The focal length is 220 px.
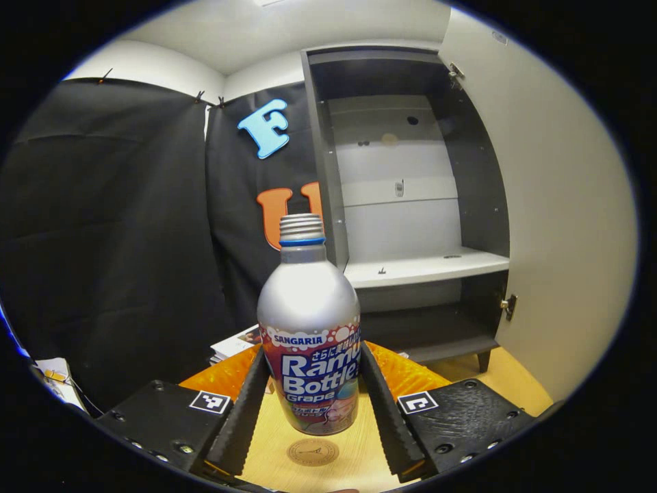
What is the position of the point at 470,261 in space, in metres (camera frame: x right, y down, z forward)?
(0.276, 0.031, 0.360)

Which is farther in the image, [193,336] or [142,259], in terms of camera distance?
[193,336]

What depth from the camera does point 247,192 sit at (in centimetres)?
85.7

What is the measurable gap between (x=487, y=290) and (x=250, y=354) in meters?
0.49

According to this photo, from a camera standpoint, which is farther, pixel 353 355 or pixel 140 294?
pixel 140 294

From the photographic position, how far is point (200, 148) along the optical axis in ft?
2.66

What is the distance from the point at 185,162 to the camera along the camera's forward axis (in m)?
0.75

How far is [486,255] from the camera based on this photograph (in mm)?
387

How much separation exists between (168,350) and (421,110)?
1.37m

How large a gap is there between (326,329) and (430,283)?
1.803 ft

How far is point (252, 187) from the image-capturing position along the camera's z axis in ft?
2.80

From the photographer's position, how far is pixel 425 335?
41.7 cm

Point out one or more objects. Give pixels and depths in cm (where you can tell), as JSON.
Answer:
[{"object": "grape soda bottle", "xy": [311, 346], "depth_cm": 9.6}, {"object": "round coaster", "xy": [313, 452]}, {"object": "worktop", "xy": [275, 448]}, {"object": "cabinet", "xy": [412, 206], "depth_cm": 56.9}]

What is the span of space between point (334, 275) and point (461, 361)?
0.56 meters

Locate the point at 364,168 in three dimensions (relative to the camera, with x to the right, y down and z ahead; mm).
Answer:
(103, -249, 579)

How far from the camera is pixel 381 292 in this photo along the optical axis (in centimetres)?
58.3

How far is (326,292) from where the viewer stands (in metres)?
0.11

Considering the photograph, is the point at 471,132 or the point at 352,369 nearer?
the point at 352,369
